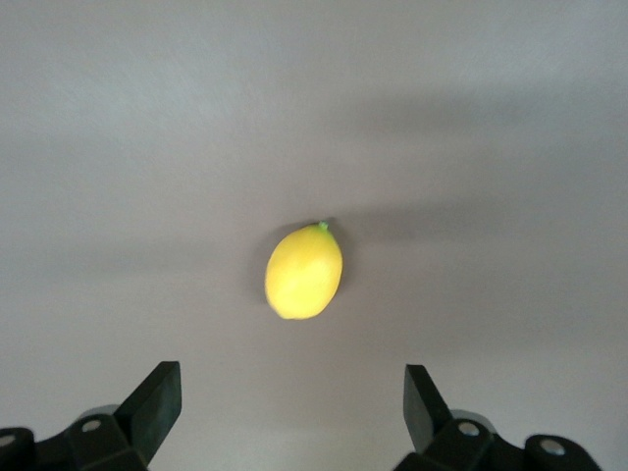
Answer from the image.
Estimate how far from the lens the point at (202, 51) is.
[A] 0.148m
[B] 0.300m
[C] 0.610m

B

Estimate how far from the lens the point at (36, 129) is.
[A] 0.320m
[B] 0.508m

A

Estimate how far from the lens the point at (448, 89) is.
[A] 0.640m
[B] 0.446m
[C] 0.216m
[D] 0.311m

D

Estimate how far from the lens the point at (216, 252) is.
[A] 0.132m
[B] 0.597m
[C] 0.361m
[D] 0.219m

C

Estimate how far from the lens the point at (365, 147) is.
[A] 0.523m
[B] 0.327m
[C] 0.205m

B

